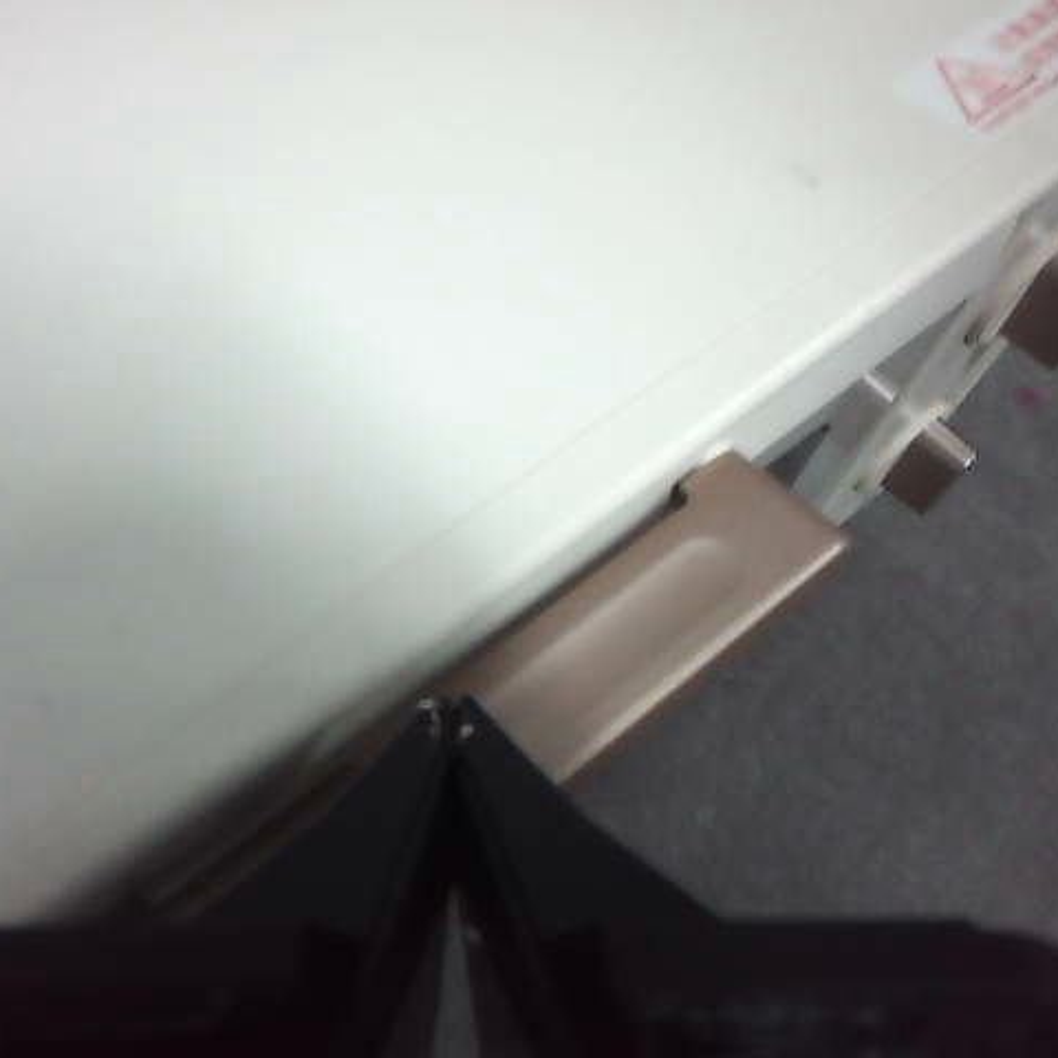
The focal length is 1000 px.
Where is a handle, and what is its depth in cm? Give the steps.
Location: (668, 618)
Endpoints: (604, 565), (697, 671)
Size in pixels = sqrt((697 - 604)^2 + (671 - 565)^2) = 141 px
Physical size: about 2.3 cm
Distance = focal length * physical size / size in pixels = 1000 * 2.3 / 141 = 16.3 cm
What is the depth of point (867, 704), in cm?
35.5
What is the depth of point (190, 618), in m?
0.148
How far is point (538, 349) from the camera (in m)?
0.171
